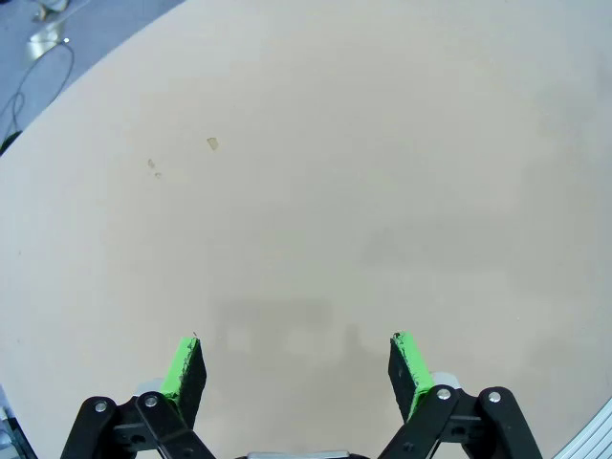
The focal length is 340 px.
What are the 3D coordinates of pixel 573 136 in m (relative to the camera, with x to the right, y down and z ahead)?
(0.234, -0.100, 0.237)

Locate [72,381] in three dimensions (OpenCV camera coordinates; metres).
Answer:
(-0.235, 0.131, 0.263)

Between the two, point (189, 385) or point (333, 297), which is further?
point (333, 297)

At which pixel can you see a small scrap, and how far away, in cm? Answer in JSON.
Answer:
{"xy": [212, 143], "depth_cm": 27.1}

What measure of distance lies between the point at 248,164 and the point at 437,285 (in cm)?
17.2

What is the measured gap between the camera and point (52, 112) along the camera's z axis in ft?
0.990

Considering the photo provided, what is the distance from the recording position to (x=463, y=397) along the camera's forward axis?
0.094 metres

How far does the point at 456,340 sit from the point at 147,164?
11.52 inches

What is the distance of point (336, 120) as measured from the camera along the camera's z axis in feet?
0.859

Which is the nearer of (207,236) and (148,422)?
(148,422)

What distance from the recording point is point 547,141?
24.0 centimetres

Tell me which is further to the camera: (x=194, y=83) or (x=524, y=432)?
(x=194, y=83)

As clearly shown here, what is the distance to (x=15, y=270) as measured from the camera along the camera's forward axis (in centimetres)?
28.4

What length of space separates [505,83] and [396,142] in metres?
0.123

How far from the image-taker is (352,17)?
27.1cm

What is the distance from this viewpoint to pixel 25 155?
30.0 cm

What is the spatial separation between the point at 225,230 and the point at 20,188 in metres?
0.280

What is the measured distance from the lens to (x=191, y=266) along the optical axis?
0.858 ft
